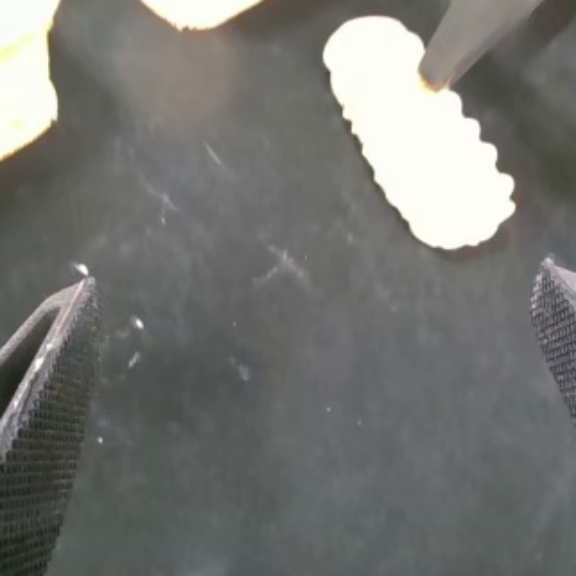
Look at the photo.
1. What is the maximum extent of the roll? Answer in inches.
6 inches
2. Please check if the roll's width goes beyond 6 inches. Return a boolean.
false
3. How far away does the roll sit from the point where this was shot? Answer in inches.
12 inches
